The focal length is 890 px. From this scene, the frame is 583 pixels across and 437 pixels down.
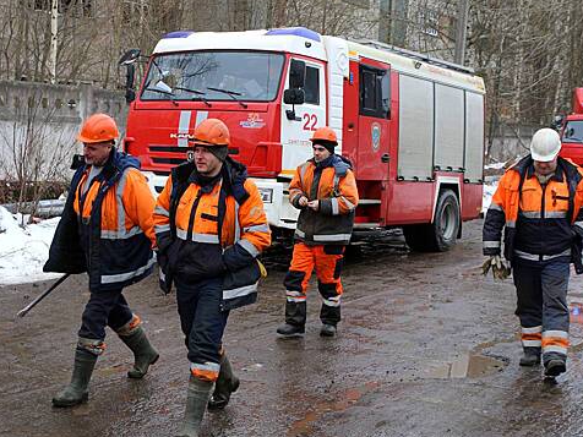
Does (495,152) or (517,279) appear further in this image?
(495,152)

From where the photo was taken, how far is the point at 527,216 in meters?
6.86

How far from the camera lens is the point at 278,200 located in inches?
417

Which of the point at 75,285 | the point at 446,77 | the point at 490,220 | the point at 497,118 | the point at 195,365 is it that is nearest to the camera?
the point at 195,365

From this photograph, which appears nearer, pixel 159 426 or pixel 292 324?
pixel 159 426

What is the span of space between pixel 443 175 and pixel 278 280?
4742mm

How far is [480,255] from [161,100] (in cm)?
601

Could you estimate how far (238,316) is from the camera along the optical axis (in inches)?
341

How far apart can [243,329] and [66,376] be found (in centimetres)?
212

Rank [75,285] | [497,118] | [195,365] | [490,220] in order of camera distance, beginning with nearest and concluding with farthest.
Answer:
[195,365] → [490,220] → [75,285] → [497,118]

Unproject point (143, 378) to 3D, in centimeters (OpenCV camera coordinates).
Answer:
(-105, 114, 630)

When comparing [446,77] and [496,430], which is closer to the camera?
[496,430]

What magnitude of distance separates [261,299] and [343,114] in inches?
126

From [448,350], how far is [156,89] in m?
5.58

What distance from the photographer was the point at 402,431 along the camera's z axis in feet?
17.7

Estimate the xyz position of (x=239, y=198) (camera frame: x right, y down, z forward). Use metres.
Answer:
(-0.31, -0.12, 5.27)

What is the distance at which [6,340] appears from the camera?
24.1 feet

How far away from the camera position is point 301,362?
6956 mm

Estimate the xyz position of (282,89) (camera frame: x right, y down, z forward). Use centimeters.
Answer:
(-11, -156, 1078)

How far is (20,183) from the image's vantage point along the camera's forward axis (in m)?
12.8

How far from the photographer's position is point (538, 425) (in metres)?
5.65

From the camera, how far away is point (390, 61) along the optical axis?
42.3ft

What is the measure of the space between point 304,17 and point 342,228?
16.0m
